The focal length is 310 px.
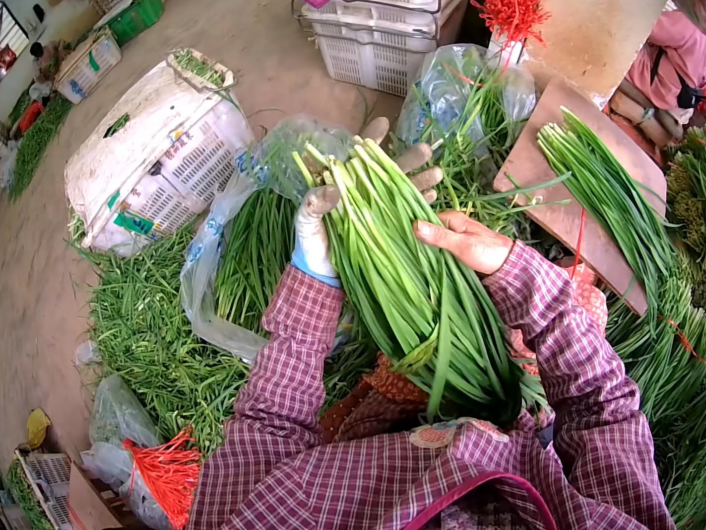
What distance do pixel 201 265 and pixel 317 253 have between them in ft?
1.599

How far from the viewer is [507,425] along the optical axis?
0.346 metres

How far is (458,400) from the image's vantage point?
34.3 centimetres

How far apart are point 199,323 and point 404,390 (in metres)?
0.472

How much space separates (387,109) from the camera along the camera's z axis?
96.6 centimetres

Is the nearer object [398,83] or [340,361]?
[340,361]

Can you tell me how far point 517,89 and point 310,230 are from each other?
0.579 m

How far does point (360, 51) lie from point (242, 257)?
0.747 meters

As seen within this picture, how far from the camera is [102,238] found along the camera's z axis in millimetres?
640

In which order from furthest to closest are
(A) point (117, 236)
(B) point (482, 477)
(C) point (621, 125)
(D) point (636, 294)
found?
(C) point (621, 125) → (A) point (117, 236) → (D) point (636, 294) → (B) point (482, 477)

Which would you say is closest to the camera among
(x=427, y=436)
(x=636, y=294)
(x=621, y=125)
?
(x=427, y=436)

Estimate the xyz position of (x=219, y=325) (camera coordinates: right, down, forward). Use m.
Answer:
(-0.326, 0.146, 0.681)

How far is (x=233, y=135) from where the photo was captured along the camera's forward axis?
0.819m

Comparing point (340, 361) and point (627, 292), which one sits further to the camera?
point (340, 361)

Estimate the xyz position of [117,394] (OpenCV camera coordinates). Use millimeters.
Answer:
(-749, 407, 680)

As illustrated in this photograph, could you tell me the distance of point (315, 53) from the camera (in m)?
1.047

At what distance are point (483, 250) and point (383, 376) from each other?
0.316 m

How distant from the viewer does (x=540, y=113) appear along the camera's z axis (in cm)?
48.4

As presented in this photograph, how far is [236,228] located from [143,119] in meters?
0.441

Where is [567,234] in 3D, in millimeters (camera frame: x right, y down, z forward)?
(371, -53, 433)

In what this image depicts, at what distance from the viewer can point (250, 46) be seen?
3.770 ft

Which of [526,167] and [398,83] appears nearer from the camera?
[526,167]

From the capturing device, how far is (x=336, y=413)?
0.506 metres
